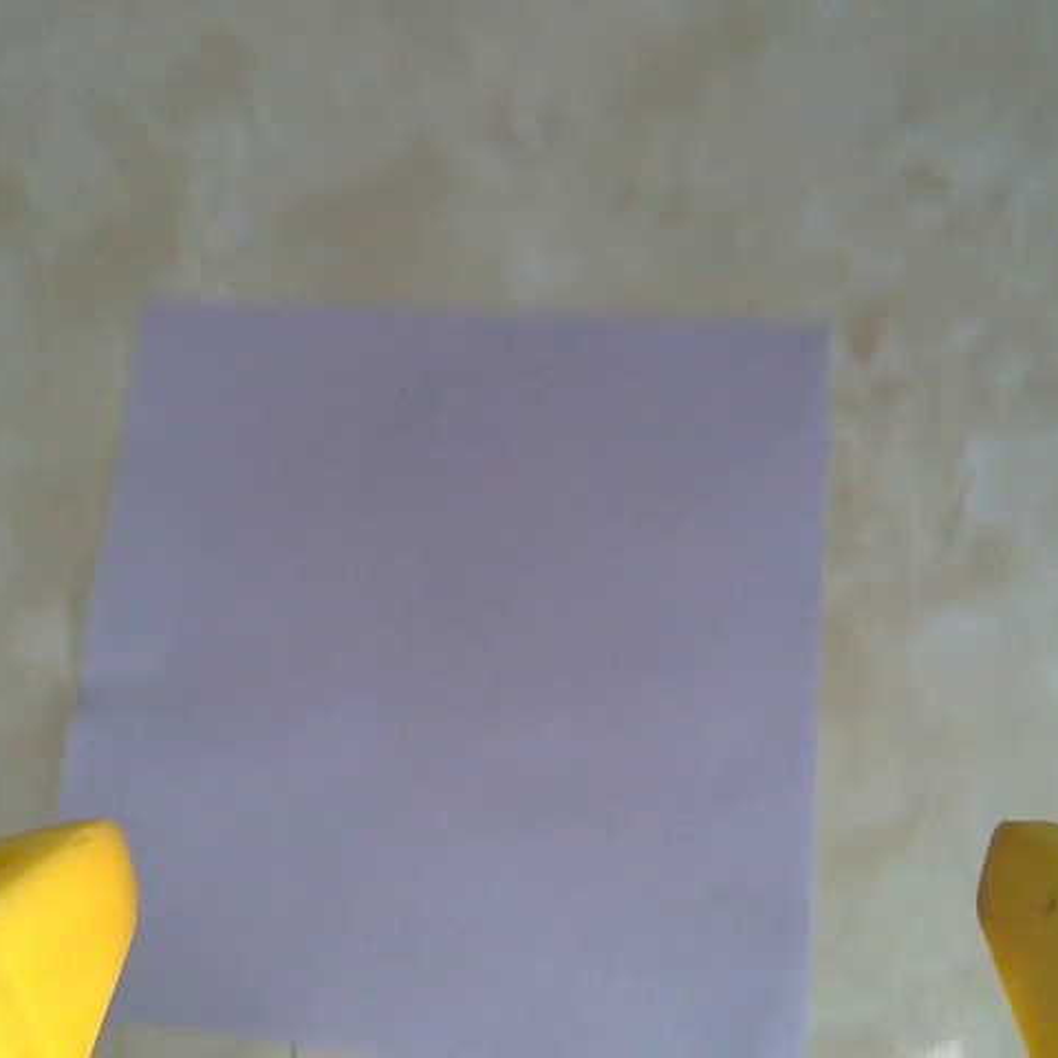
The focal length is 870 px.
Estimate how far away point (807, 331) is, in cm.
23.2
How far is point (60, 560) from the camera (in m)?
0.242
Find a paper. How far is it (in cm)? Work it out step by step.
Pixel: (444, 728)
Edges: (84, 673), (813, 700)
Span in pixels = √((813 − 84)² + (700 − 673)²) = 729 px
Actual span ≈ 19.5 cm
Distance = focal length × actual span / span in pixels = 870 × 19.5 / 729 = 23.3 cm
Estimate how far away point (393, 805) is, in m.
0.222
